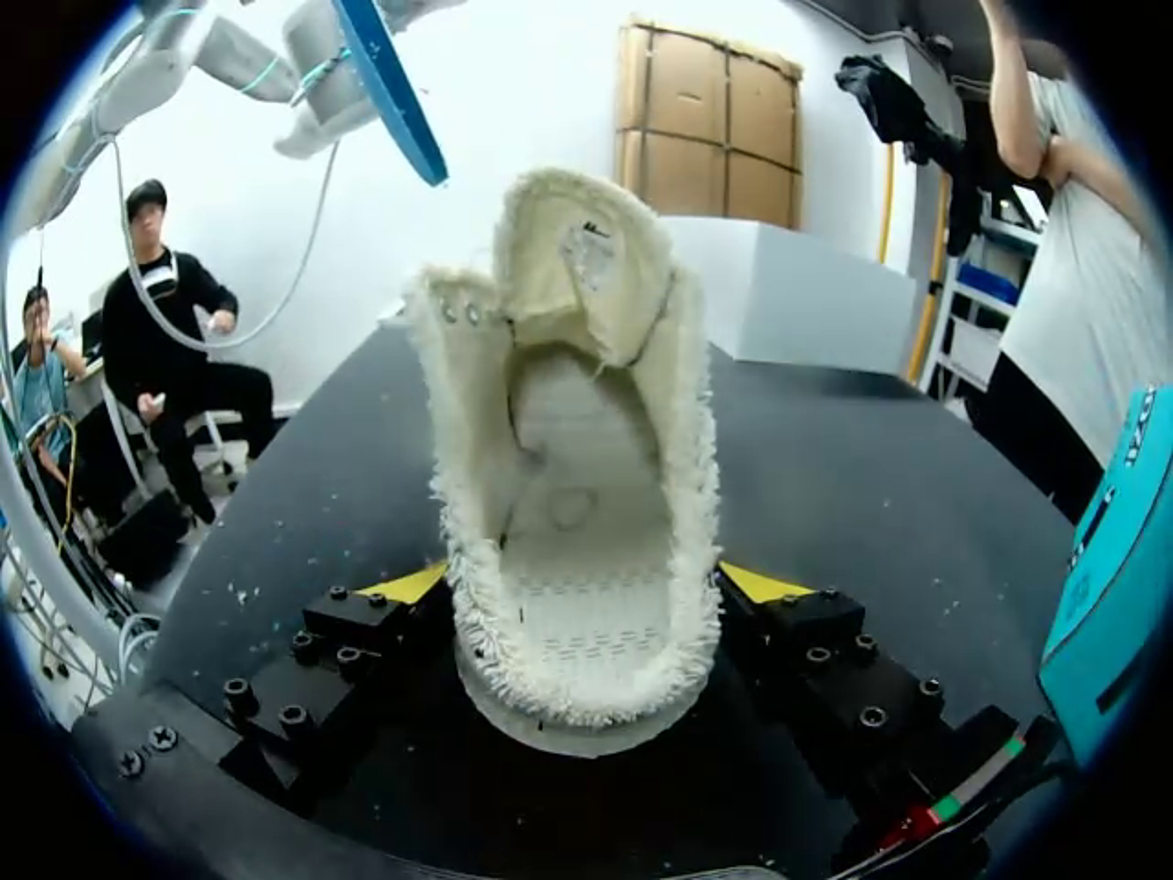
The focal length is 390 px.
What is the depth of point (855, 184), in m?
1.07
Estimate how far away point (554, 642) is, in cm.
9.1
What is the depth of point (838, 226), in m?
1.27
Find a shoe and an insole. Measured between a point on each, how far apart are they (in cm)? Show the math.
Shoe: pixel (539, 545), depth: about 12.4 cm
Insole: pixel (563, 582), depth: about 11.1 cm
Difference across the image: about 1.2 cm
Depth difference = 12.4 - 11.1 = 1.3 cm
Total distance = sqrt(difference across the image^2 + depth difference^2) = sqrt(1.2^2 + 1.3^2) = 1.8 cm
